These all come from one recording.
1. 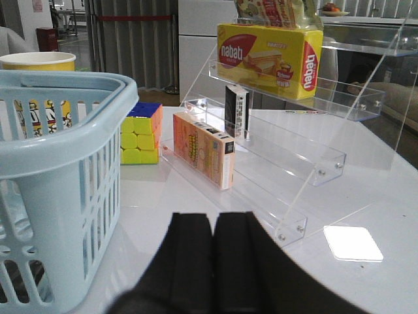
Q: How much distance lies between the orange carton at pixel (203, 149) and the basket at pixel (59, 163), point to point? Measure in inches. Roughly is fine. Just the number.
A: 12
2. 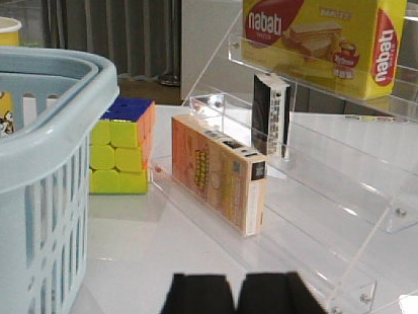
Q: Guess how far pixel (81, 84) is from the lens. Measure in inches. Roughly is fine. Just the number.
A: 12
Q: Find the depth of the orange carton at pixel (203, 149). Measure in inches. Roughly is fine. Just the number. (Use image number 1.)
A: 20
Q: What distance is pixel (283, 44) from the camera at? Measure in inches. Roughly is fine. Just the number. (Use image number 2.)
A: 21
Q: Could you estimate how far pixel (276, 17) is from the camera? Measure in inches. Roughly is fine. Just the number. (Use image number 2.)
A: 21
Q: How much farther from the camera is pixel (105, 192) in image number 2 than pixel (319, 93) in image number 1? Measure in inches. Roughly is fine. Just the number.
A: 5
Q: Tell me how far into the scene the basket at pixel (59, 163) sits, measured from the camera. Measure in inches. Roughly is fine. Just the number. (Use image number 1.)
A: 8
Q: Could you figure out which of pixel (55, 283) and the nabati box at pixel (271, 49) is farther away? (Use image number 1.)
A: nabati box at pixel (271, 49)
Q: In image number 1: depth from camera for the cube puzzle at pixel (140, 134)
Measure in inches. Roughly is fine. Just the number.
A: 22
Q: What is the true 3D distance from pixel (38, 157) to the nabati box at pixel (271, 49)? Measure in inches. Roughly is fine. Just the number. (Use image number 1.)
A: 14
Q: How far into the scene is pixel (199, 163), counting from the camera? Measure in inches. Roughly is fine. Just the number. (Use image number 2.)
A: 21
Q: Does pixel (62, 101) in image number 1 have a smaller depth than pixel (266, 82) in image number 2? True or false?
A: true
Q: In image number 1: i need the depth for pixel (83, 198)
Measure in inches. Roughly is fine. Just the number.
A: 11
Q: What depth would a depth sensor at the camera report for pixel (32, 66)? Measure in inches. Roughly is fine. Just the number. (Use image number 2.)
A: 15
